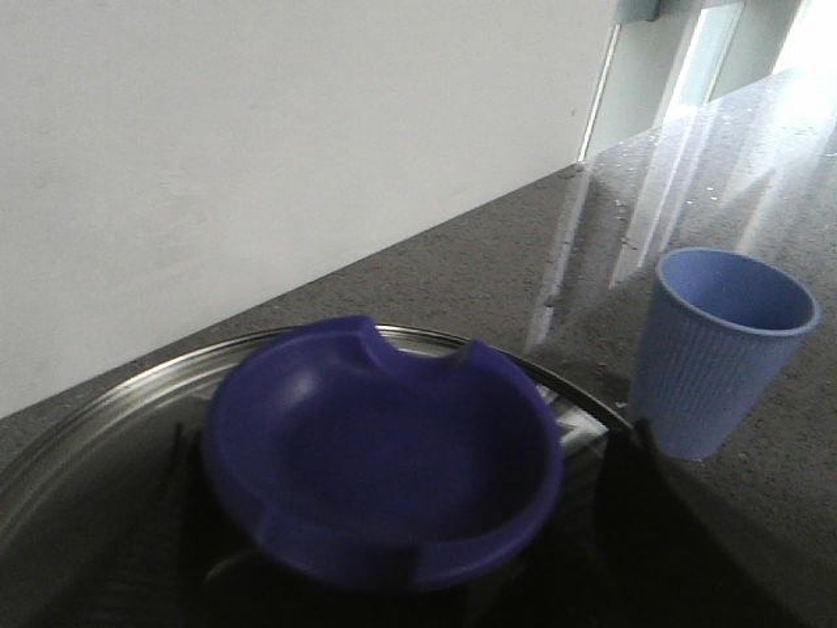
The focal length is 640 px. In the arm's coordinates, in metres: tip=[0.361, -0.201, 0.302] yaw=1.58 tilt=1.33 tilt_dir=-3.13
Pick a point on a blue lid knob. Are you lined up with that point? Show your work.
Blue lid knob: at (379, 457)
Where the gripper would land if it went straight down: (417, 471)
Offset right in the picture ≈ -0.006 m
Offset up in the picture ≈ -0.001 m
Picture right, in the arm's axes = (cos(yaw), sin(yaw)) = (cos(1.58), sin(1.58)) = (-0.009, 1.000)
Picture up, in the arm's axes = (-sin(yaw), cos(yaw)) = (-1.000, -0.009)
Move = offset right × picture right + offset up × picture up = -0.006 × (-0.009, 1.000) + (-0.001) × (-1.000, -0.009) = (0.001, -0.006) m
Target = tip + move = (0.361, -0.201) + (0.001, -0.006) = (0.362, -0.207) m
Distance to move = √(0.001² + (-0.006)²) = 0.006 m
Lined up (within 0.02 m)? 0.006 < 0.02, so yes
